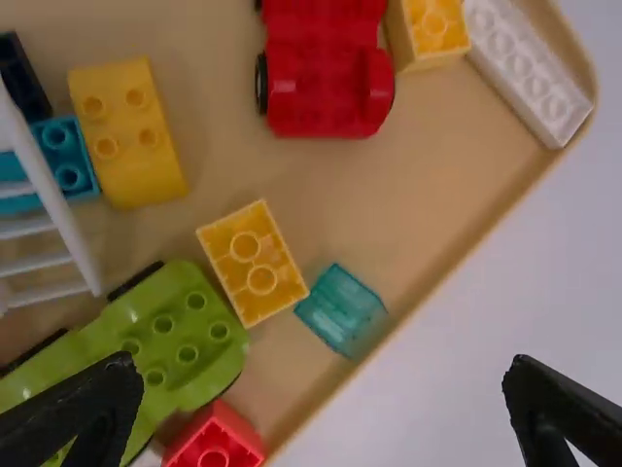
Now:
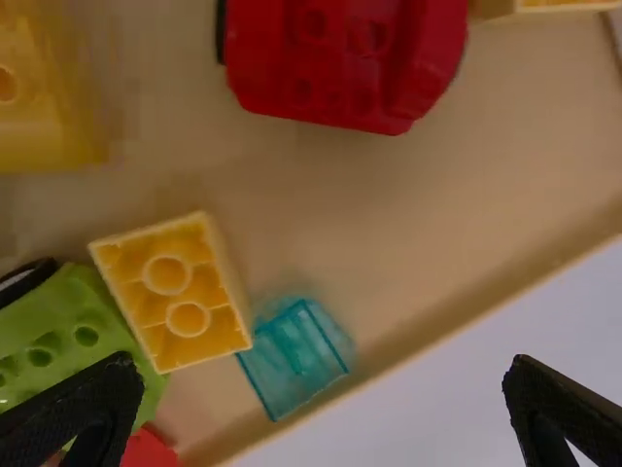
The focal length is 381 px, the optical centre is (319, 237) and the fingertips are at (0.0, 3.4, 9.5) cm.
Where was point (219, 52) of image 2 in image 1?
[262, 105]
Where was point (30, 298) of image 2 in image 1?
[152, 277]
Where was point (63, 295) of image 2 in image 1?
[177, 273]
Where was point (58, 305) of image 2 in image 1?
[174, 280]
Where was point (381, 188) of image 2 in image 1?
[369, 181]
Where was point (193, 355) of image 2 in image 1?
[269, 308]
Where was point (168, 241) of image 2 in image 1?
[244, 221]
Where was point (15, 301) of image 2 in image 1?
[145, 282]
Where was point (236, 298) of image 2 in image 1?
[293, 258]
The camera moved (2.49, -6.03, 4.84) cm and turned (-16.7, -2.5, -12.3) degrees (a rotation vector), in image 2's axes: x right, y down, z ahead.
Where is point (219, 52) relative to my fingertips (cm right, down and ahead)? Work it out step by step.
Match in image 1: (262, 105)
Lens distortion: small
With the camera's turn undone = (262, 105) rotated by (16.7, 2.5, 12.3) degrees = (318, -46)
Disparity in x = 318 - 219 = 99 px
Pixels from centre = 318 - 319 = -1 px
Depth = (focal length * move right - pixels from centre * move ahead) / disparity = (381 * 2.49 - (-1) * 4.84) / 99 = (948.69 - (-4.84)) / 99 = 953.53 / 99 = 9.6 cm
Right of the camera = (x - centre x) * depth / focal length = (219 - 319) * 9.6 / 381 = -2.5 cm
Down from the camera = (y - centre y) * depth / focal length = (52 - 237) * 9.6 / 381 = -4.7 cm
Offset = (right, down, depth) - fingertips = (-2.5, -4.7, 9.6) - (0.0, 3.4, 9.5) = (-2.5, -8.1, 0.1) cm
Between the fingers? no
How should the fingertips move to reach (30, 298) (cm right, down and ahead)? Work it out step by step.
Match in image 1: (152, 277)
Lens distortion: small
With the camera's turn undone = (152, 277) rotated by (16.7, 2.5, 12.3) degrees = (175, 131)
Disparity in y = 131 - 298 = -167 px
Pixels from centre = 131 - 237 = -106 px
Depth = (focal length * move down - pixels from centre * move ahead) / disparity = (381 * (-6.03) - (-106) * 4.84) / (-167) = (-2297.43 - (-513.04)) / (-167) = -1784.39 / (-167) = 10.7 cm
Right of the camera = (x - centre x) * depth / focal length = (30 - 319) * 10.7 / 381 = -8.1 cm
Down from the camera = (y - centre y) * depth / focal length = (298 - 237) * 10.7 / 381 = 1.7 cm
Offset = (right, down, depth) - fingertips = (-8.1, 1.7, 10.7) - (0.0, 3.4, 9.5) = (-8.1, -1.7, 1.2) cm
Between the fingers? no
